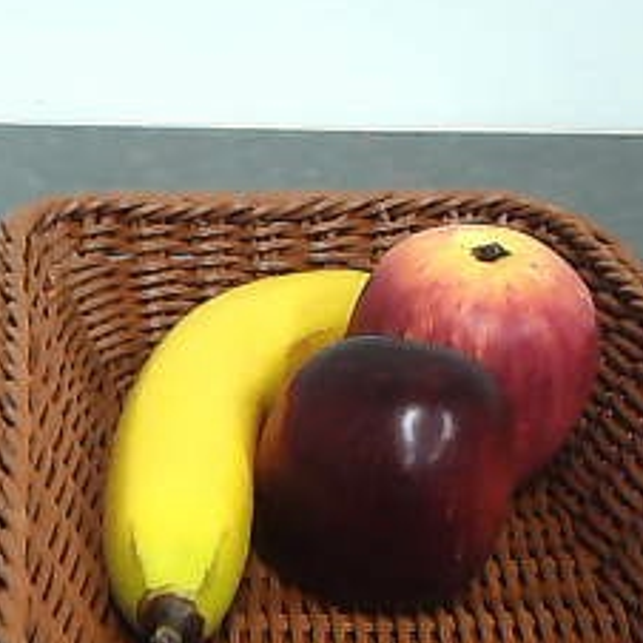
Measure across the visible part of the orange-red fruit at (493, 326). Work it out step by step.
True size ≈ 6.7 cm
Endpoints: (402, 243), (583, 408)
Size in pixels = √((583 − 402)² + (408 − 243)²) = 245 px
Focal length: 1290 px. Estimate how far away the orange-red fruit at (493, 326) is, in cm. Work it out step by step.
Depth = focal length × true size ÷ size in pixels = 1290 × 6.7 ÷ 245 = 35.3 cm
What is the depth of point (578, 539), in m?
0.360
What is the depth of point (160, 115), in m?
0.723
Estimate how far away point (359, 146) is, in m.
0.704
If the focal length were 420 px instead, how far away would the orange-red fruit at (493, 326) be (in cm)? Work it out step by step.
Depth = focal length × true size ÷ size in pixels = 420 × 6.7 ÷ 245 = 11.5 cm
